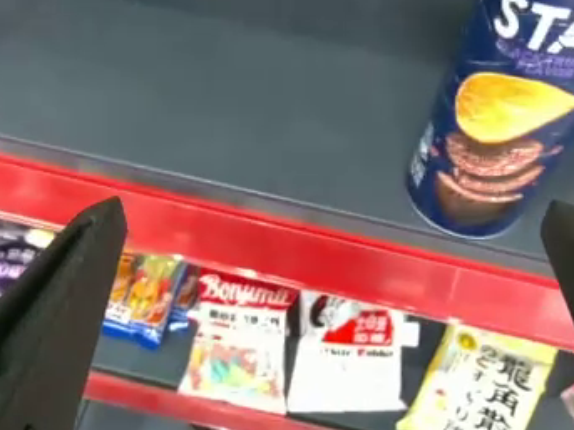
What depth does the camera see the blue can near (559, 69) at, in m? The blue can near (559, 69) sits about 0.193 meters away.
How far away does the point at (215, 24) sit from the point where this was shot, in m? It's about 0.374 meters away.
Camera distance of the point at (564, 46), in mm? That's 186 millimeters.
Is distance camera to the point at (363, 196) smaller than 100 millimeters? No.
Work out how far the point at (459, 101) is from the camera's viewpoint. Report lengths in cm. It's 23.0 centimeters away.
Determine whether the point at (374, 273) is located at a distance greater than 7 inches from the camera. Yes.
